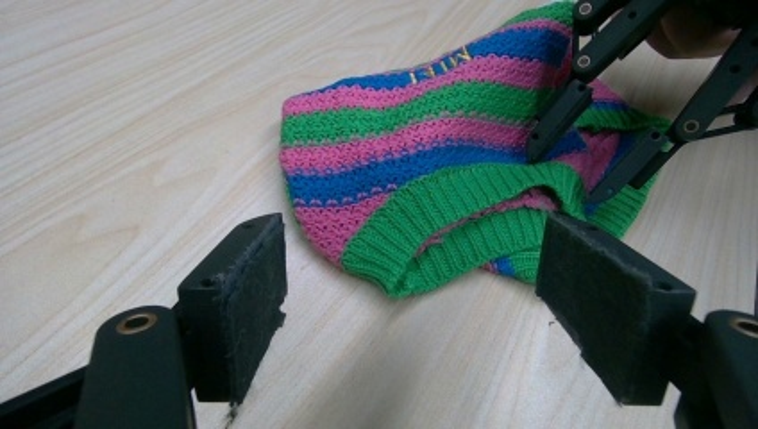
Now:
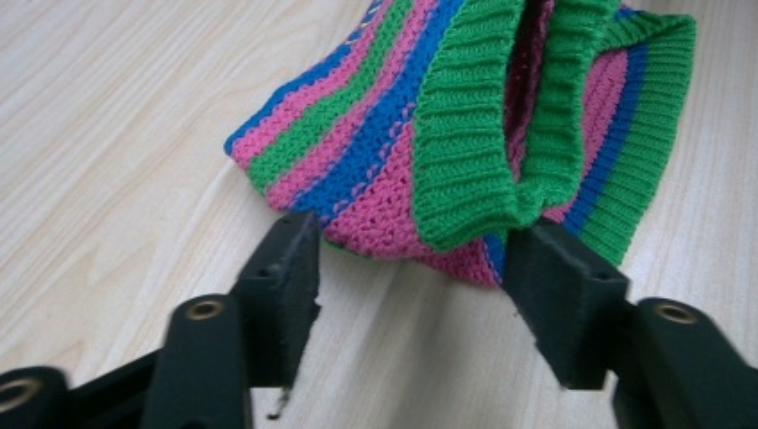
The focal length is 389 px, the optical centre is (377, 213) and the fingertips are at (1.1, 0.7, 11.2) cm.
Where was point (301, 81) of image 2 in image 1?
[360, 80]
